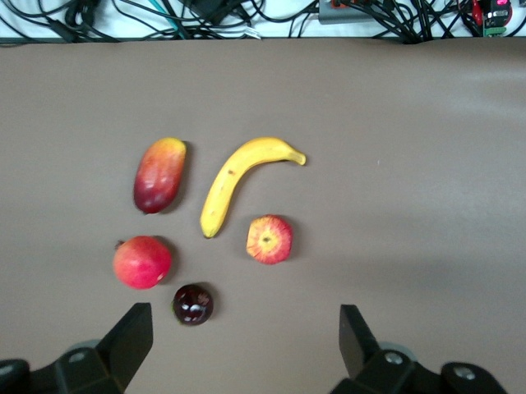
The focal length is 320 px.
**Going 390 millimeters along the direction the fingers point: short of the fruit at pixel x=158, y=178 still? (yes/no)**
no

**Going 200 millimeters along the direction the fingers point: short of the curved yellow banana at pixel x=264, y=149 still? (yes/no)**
yes

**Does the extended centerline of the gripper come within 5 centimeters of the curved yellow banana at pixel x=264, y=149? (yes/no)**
no

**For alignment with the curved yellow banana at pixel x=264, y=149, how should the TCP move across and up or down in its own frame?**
The gripper should go 8 millimeters to the right and 109 millimeters up.

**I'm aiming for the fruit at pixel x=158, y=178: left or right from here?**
Looks like left.

